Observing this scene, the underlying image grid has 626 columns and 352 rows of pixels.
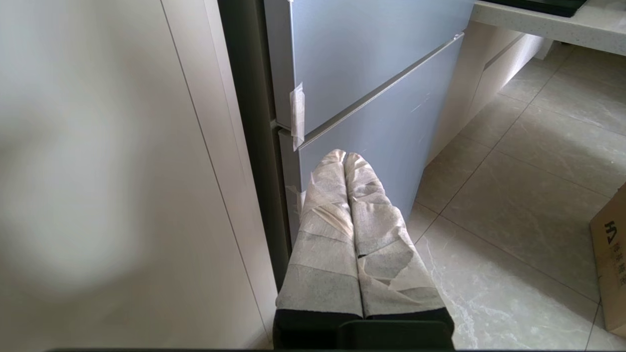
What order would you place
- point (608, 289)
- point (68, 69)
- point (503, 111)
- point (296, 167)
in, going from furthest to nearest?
1. point (503, 111)
2. point (608, 289)
3. point (296, 167)
4. point (68, 69)

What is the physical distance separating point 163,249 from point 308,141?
28.0 centimetres

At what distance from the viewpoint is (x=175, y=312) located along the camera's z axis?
60.0 cm

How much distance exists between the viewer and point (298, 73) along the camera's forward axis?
0.44 metres

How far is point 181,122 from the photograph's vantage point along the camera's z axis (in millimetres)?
421

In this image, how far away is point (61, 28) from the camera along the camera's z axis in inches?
11.24

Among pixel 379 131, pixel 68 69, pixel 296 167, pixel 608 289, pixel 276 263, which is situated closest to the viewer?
pixel 68 69

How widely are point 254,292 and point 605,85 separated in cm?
260.9

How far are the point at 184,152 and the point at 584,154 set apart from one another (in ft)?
6.59

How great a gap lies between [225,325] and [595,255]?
1.38 m

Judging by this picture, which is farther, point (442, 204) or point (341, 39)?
point (442, 204)

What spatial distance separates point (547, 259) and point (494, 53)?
909 mm

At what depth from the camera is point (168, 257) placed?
1.704ft

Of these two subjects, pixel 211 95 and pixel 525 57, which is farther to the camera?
pixel 525 57

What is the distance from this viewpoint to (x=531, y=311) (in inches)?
44.12

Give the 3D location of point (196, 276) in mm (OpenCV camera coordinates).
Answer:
(-215, 184, 597)

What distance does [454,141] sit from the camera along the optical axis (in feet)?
5.82

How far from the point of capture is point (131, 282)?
0.48m

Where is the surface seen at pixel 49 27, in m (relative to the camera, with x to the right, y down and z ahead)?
(-0.223, -0.126, 0.280)

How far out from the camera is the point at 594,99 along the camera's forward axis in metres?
2.04

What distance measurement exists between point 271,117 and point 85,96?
0.815ft

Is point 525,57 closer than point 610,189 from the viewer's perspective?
No

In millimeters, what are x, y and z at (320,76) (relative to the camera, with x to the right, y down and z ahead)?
(11, -147, 486)
